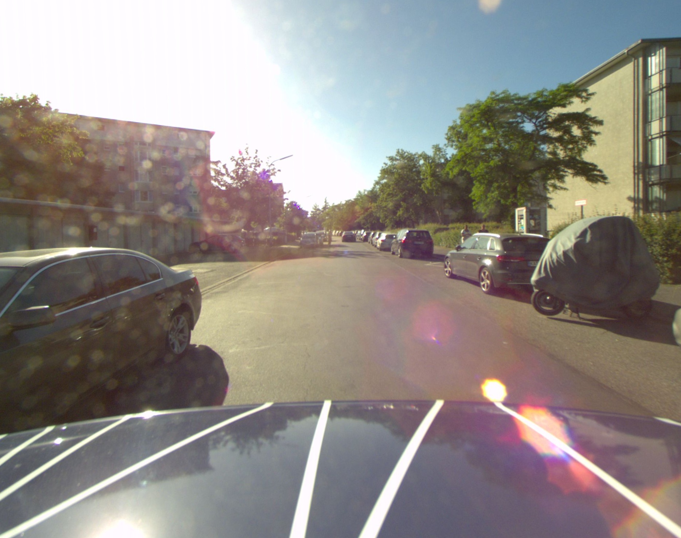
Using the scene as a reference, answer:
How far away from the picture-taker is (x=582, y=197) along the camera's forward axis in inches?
987

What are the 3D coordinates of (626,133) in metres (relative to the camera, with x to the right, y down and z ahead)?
(17.94, -8.54, 20.76)

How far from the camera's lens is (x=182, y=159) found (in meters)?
44.6

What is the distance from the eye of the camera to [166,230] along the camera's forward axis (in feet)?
72.9

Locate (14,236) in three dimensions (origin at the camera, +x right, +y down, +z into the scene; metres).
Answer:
(-12.00, -1.19, 11.66)

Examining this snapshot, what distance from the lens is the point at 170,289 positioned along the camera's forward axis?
4.20 m

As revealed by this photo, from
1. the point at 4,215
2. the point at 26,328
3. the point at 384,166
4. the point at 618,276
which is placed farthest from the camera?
the point at 384,166

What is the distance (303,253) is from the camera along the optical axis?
2491 cm

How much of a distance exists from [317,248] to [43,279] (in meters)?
28.0

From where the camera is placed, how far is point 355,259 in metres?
18.2

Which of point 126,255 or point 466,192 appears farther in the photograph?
point 466,192

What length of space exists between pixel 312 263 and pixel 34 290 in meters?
14.5

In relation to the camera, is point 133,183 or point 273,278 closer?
point 273,278

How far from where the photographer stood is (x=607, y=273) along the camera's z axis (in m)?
5.52

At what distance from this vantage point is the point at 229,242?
24.3 m

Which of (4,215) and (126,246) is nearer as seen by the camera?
(4,215)

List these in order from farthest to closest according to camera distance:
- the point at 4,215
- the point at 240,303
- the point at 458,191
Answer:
1. the point at 458,191
2. the point at 4,215
3. the point at 240,303

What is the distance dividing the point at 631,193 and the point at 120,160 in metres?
52.2

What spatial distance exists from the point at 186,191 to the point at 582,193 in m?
45.2

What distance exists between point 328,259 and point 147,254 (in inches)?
444

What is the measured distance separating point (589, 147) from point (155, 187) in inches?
1840

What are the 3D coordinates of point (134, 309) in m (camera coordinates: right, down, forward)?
(-2.11, 0.41, 3.37)

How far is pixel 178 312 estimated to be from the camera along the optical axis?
4138mm
